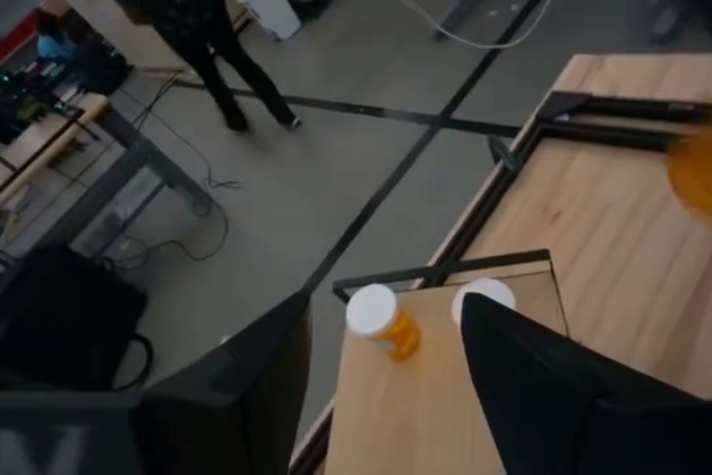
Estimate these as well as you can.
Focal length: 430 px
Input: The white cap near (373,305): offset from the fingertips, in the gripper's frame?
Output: Right: 4mm; down: 111mm; forward: 211mm.
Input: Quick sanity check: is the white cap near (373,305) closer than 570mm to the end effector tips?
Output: Yes.
